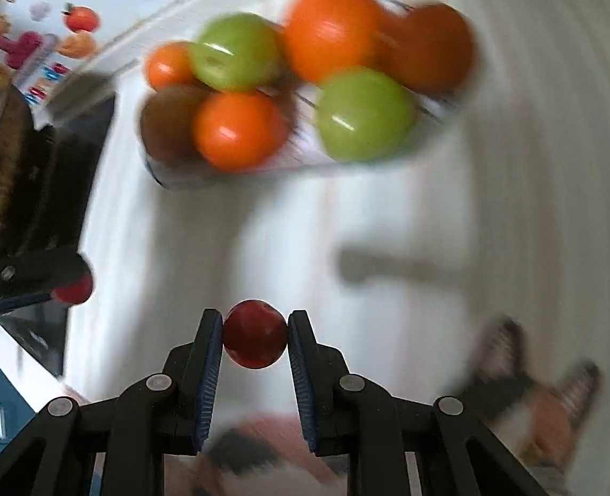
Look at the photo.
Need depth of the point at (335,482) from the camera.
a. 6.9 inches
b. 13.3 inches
a.
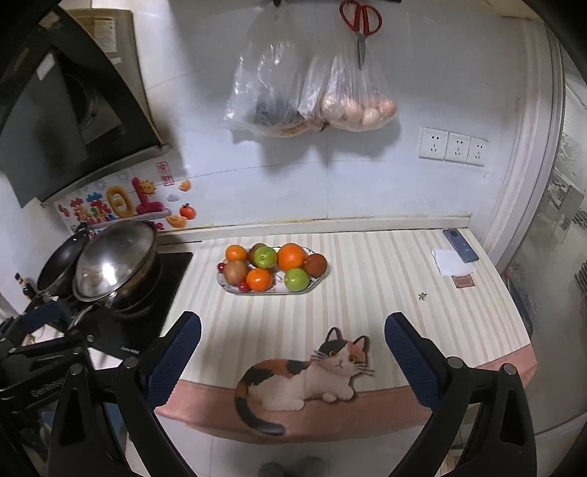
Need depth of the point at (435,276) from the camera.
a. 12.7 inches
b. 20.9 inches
b.
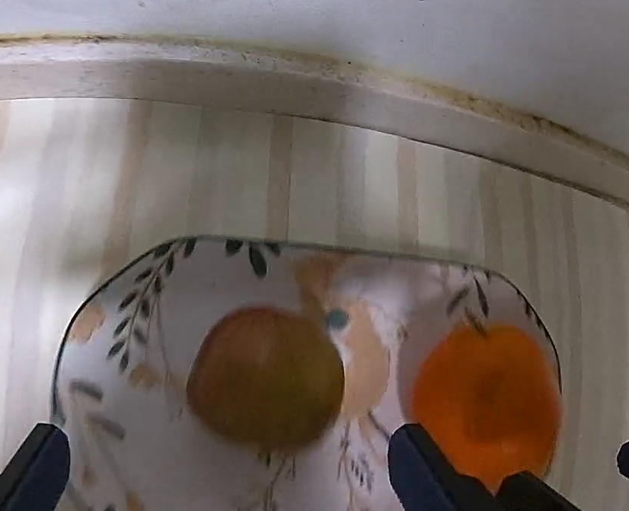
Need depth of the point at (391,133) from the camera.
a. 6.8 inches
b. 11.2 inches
b.
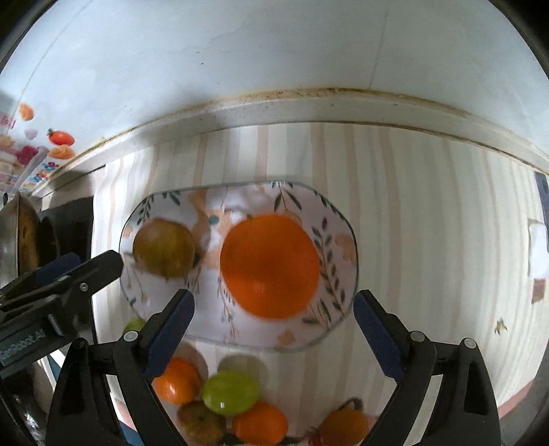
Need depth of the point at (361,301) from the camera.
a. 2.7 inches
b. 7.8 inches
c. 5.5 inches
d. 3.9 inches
d.
